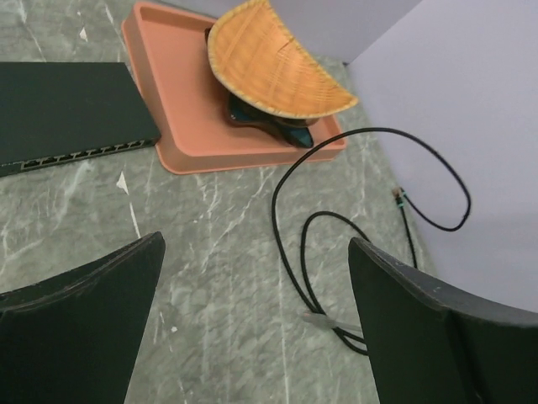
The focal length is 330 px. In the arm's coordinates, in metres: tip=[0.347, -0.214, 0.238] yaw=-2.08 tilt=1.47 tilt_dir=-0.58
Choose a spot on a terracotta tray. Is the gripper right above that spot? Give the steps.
Terracotta tray: at (218, 156)
Where the gripper would land: (117, 325)
Offset right in the image ≈ 0.058 m
Offset up in the image ≈ 0.200 m
Image right, in the arm's axes = (cos(yaw), sin(yaw)) = (cos(-2.08), sin(-2.08)) = (-0.487, -0.873)
Image up, in the arm's axes = (-sin(yaw), cos(yaw)) = (0.873, -0.487)
Move = offset right · image right + offset up · image up = 0.058 · (-0.487, -0.873) + 0.200 · (0.873, -0.487) = (0.146, -0.148) m
Goal = tip + move = (0.347, -0.214) + (0.146, -0.148) = (0.493, -0.362) m
Length of the move = √(0.146² + (-0.148)²) = 0.208 m
Lined up (within 0.02 m)? 0.208 ≥ 0.02, so no
